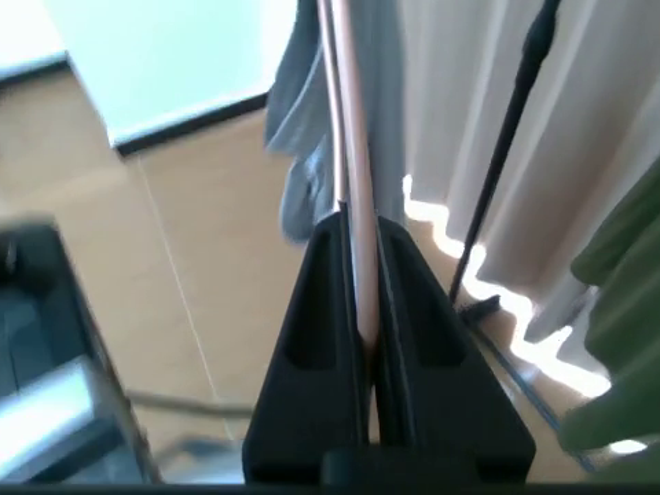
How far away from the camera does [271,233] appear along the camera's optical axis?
141.0cm

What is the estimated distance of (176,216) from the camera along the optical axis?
149.7 centimetres

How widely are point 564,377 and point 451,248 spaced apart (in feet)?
1.399

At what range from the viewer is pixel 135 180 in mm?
1620

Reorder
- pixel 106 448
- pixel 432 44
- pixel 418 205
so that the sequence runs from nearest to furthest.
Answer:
pixel 106 448 → pixel 432 44 → pixel 418 205

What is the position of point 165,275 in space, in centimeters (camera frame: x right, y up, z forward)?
(-51.0, -8.7, 137.3)

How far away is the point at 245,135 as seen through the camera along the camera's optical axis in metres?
1.667

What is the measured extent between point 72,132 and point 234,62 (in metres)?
0.740

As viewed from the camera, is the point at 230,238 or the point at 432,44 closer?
the point at 432,44

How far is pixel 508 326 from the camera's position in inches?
44.91

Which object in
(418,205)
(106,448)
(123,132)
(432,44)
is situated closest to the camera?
(106,448)

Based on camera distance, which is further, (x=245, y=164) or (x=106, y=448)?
(x=245, y=164)

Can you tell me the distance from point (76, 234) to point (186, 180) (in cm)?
41.7

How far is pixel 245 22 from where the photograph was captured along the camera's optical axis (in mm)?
1756

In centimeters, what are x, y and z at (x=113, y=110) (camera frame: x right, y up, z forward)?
(-84.3, 53.3, 171.4)

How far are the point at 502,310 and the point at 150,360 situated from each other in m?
0.961

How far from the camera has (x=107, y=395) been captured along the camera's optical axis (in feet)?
1.249

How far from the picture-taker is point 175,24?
161.9 centimetres

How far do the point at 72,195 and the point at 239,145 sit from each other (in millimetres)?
650

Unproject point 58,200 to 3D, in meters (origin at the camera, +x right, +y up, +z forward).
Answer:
(-1.006, 0.176, 1.626)

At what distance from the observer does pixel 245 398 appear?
113.4cm

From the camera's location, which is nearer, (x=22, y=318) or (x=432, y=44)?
(x=22, y=318)

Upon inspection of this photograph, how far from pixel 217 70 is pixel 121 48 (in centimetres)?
38.3
